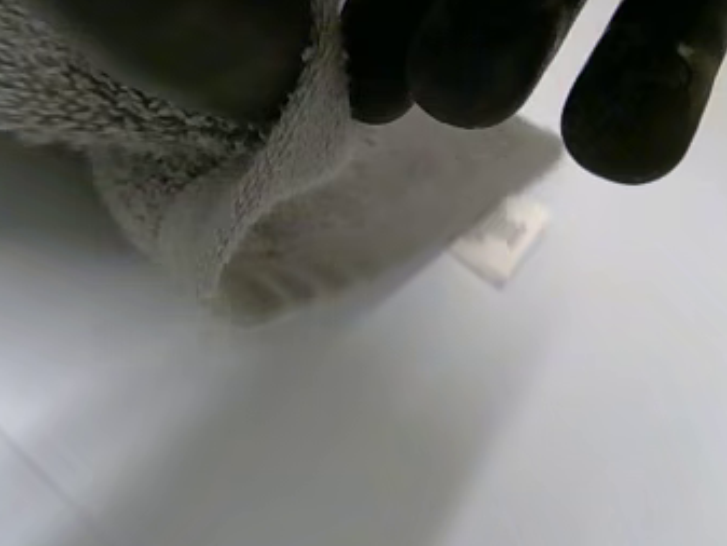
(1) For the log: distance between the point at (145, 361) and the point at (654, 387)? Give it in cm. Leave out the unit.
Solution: 17.8
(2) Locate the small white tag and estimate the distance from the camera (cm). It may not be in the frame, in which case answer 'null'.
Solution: (497, 242), 31.6 cm
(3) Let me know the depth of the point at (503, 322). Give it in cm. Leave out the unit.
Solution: 29.0
